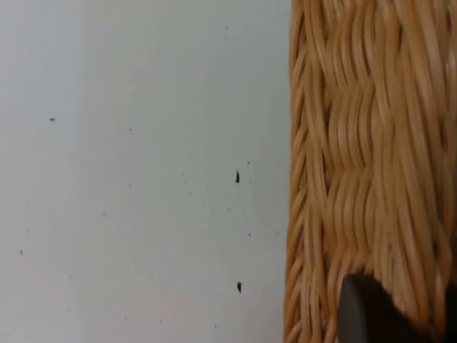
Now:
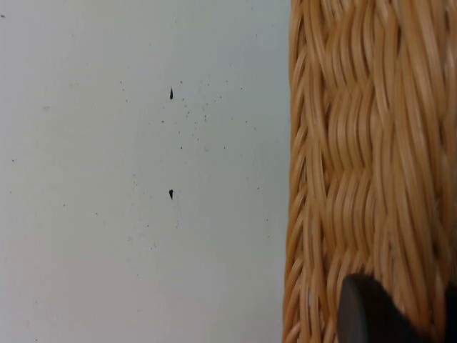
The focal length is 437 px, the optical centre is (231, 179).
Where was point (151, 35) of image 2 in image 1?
[214, 108]
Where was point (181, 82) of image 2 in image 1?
[248, 158]
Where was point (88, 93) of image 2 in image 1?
[147, 186]
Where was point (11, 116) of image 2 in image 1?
[63, 225]
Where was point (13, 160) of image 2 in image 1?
[67, 276]
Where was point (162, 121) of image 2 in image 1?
[229, 206]
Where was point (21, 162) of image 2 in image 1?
[76, 277]
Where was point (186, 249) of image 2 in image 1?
out of view
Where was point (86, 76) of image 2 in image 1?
[144, 167]
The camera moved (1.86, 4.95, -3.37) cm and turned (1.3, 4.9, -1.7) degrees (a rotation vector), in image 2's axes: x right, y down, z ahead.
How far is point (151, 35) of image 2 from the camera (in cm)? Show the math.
In image 1: (214, 108)
Lens distortion: small
With the camera's turn undone = (214, 108) rotated by (-1.3, -4.9, 1.7) degrees = (178, 117)
Shift in y = 117 - 35 = 82 px
Pixels from centre = 117 - 179 = -62 px
Depth = (focal length × move down - pixels from centre × move ahead) / shift = (437 × 4.95 - (-62) × (-3.37)) / 82 = (2163.15 - 208.94) / 82 = 1954.21 / 82 = 23.8 cm
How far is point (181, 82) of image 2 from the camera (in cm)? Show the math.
In image 1: (248, 158)
Lens distortion: small
With the camera's turn undone = (248, 158) rotated by (-1.3, -4.9, 1.7) degrees = (211, 168)
Shift in y = 168 - 82 = 86 px
Pixels from centre = 168 - 179 = -11 px
Depth = (focal length × move down - pixels from centre × move ahead) / shift = (437 × 4.95 - (-11) × (-3.37)) / 86 = (2163.15 - 37.07) / 86 = 2126.08 / 86 = 24.7 cm
